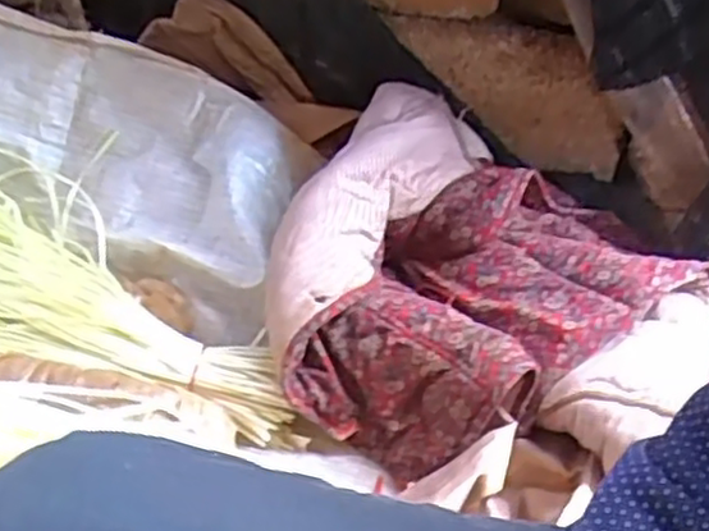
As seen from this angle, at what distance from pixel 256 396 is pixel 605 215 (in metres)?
0.510

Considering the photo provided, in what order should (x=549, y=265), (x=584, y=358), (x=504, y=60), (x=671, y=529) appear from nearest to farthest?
(x=671, y=529), (x=584, y=358), (x=549, y=265), (x=504, y=60)

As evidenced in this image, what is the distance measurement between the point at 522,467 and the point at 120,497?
22.33 inches

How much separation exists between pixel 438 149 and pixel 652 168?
0.267 m

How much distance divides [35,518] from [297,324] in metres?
0.525

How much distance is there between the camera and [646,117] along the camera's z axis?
1045mm

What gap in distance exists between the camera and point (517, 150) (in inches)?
43.76

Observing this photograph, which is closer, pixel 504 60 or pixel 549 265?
pixel 549 265

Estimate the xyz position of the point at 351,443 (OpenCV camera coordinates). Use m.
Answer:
(-0.004, 0.184, 0.869)

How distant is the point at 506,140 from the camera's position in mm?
1102

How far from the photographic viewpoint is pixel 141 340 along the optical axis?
84.7 centimetres

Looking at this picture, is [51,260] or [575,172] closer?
[51,260]

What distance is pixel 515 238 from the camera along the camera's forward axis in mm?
966

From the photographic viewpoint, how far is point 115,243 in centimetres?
96.2

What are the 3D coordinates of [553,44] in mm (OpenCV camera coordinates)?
(226, -246, 1028)

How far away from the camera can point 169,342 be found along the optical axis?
856 millimetres

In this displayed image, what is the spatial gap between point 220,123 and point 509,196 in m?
0.342

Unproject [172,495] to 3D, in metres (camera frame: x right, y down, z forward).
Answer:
(-0.074, 0.093, 0.339)

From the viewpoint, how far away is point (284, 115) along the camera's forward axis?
1077 mm

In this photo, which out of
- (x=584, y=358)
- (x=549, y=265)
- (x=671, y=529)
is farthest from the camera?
(x=549, y=265)

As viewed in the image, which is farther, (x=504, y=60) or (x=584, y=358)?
(x=504, y=60)

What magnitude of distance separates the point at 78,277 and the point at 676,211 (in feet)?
2.358

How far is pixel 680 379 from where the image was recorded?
2.611ft
